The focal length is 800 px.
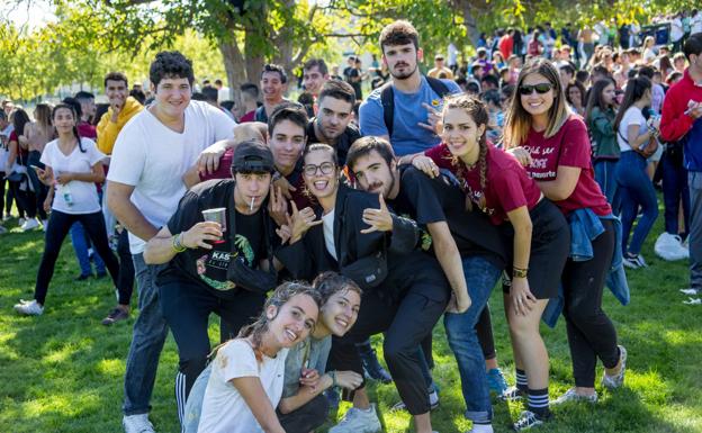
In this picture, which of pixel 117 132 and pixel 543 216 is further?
pixel 117 132

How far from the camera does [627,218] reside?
353 inches

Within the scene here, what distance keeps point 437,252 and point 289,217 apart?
857mm

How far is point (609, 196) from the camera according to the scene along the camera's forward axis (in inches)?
361

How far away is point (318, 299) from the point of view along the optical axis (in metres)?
4.11

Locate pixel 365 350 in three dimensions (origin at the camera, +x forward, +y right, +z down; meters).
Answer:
(5.81, 0.10, 0.97)

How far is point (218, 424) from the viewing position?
3885 millimetres

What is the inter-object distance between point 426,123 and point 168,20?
23.9 feet

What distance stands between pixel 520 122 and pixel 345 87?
1.15 m

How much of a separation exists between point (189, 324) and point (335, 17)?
11.8m

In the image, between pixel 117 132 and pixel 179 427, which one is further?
pixel 117 132

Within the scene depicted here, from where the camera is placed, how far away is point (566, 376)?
18.7 feet

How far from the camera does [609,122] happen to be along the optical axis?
8.90 m

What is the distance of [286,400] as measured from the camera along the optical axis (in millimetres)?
4184

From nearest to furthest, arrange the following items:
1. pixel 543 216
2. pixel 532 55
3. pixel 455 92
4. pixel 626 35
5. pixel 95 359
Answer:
pixel 543 216
pixel 455 92
pixel 95 359
pixel 532 55
pixel 626 35

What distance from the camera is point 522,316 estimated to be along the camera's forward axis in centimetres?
468

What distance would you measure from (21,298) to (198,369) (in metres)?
5.47

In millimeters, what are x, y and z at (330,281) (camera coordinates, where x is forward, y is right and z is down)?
(4297, -112, 350)

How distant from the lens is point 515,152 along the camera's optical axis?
184 inches

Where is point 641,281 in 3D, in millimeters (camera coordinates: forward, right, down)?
(8219, 2981, 669)

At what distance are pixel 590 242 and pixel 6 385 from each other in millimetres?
4421

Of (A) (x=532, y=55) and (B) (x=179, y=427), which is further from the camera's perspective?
(A) (x=532, y=55)

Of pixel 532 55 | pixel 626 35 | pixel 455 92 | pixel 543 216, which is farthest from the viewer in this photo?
pixel 626 35
